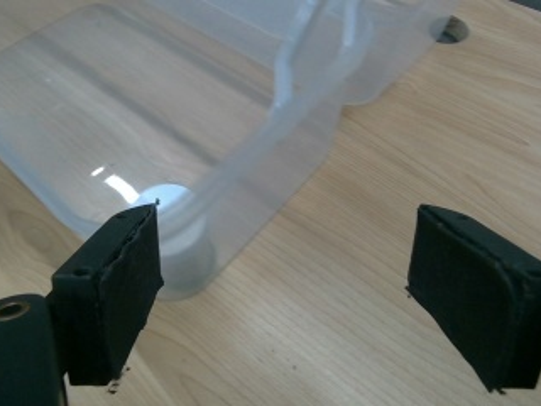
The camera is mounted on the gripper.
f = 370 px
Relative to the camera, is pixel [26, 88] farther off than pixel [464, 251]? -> yes
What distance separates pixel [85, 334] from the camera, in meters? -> 0.065 meters
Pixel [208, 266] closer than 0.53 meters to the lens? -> yes
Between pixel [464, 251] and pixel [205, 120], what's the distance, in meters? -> 0.244 meters
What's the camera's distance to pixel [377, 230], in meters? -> 0.246 meters
